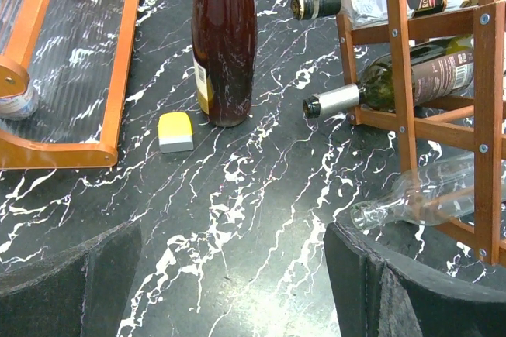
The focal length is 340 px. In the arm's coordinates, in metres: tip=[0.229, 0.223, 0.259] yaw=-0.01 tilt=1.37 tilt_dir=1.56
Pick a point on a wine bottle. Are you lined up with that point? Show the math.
Wine bottle: pixel (430, 197)
Going straight down, the gripper lands at: (235, 313)
Error right in the image: about 0.200 m
Error up in the image: about 0.099 m
Image right, in the arm's axes = (cos(yaw), sin(yaw)) = (cos(-0.01), sin(-0.01)) = (1.000, -0.010)
Image up, in the arm's axes = (-sin(yaw), cos(yaw)) = (0.010, 1.000)
Move = error right * image right + error up * image up = 0.200 * (1.000, -0.010) + 0.099 * (0.010, 1.000) = (0.201, 0.097) m
New position = tip + move = (0.229, 0.223) + (0.201, 0.097) = (0.430, 0.320) m
Length of the move = sqrt(0.201^2 + 0.097^2) = 0.223 m
Lined up (within 0.02 m)? 0.223 >= 0.02, so no
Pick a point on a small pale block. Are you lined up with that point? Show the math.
Small pale block: pixel (174, 127)
Going straight down, the gripper lands at: (235, 313)
Error right in the image: about -0.082 m
Error up in the image: about 0.227 m
Image right, in the arm's axes = (cos(yaw), sin(yaw)) = (cos(-0.01), sin(-0.01)) = (1.000, -0.010)
Image up, in the arm's axes = (-sin(yaw), cos(yaw)) = (0.010, 1.000)
Move = error right * image right + error up * image up = -0.082 * (1.000, -0.010) + 0.227 * (0.010, 1.000) = (-0.080, 0.228) m
New position = tip + move = (0.229, 0.223) + (-0.080, 0.228) = (0.149, 0.451) m
Length of the move = sqrt((-0.080)^2 + 0.228^2) = 0.242 m
Lined up (within 0.02 m)? 0.242 >= 0.02, so no
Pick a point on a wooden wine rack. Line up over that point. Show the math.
Wooden wine rack: pixel (484, 19)
Going straight down, the gripper lands at: (235, 313)
Error right in the image: about 0.191 m
Error up in the image: about 0.181 m
Image right, in the arm's axes = (cos(yaw), sin(yaw)) = (cos(-0.01), sin(-0.01)) = (1.000, -0.010)
Image up, in the arm's axes = (-sin(yaw), cos(yaw)) = (0.010, 1.000)
Move = error right * image right + error up * image up = 0.191 * (1.000, -0.010) + 0.181 * (0.010, 1.000) = (0.193, 0.179) m
New position = tip + move = (0.229, 0.223) + (0.193, 0.179) = (0.422, 0.402) m
Length of the move = sqrt(0.193^2 + 0.179^2) = 0.263 m
Already lined up (within 0.02 m)? 0.263 >= 0.02, so no
